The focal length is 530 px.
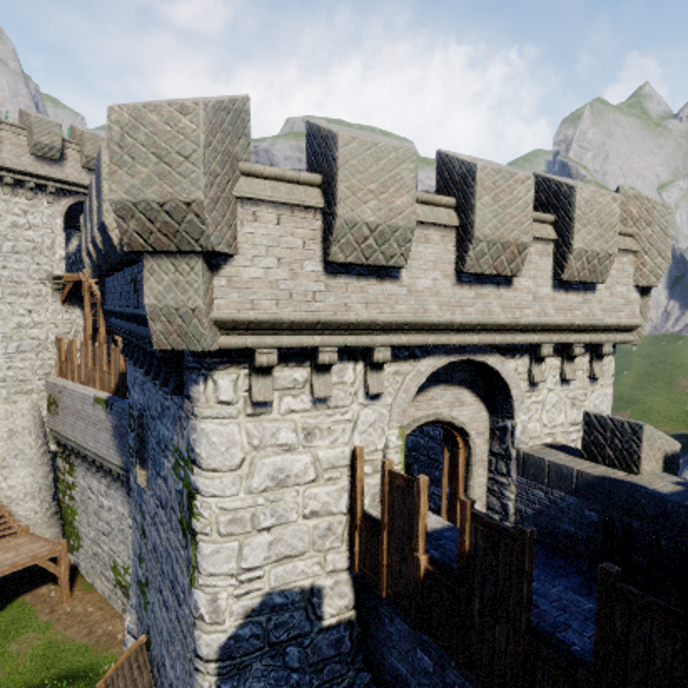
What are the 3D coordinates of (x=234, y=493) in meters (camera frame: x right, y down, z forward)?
(-1.66, 2.33, 8.45)

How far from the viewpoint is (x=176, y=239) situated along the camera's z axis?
733 centimetres

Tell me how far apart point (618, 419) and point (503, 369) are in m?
2.40

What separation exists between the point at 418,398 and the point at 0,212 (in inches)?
1033

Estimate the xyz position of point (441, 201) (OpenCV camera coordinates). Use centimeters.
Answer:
(172, -246, 923)

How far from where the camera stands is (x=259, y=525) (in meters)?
8.66

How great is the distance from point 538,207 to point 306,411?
6.42m

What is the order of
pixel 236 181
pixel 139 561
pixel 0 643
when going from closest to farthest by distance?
pixel 236 181, pixel 139 561, pixel 0 643

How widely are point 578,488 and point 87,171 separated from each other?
1213 inches

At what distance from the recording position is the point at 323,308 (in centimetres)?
837

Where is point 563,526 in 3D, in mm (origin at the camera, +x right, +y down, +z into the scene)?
(4260, 3544, 9774)

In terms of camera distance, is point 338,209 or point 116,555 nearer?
point 338,209

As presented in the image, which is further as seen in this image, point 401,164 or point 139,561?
point 139,561

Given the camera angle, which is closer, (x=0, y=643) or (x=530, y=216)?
(x=530, y=216)

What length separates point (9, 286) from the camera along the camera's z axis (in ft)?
94.5

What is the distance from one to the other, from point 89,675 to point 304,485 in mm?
18663

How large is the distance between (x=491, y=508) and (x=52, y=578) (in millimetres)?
25624

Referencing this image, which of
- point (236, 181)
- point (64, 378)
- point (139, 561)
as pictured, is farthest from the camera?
point (64, 378)

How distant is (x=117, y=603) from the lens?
25.4m

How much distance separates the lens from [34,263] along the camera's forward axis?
1170 inches

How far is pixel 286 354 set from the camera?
868 cm

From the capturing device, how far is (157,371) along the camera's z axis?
10669 millimetres

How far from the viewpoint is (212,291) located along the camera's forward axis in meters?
7.64
